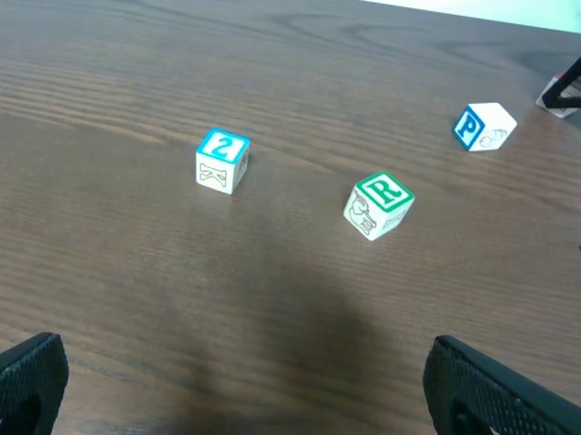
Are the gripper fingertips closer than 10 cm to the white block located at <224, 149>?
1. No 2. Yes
1
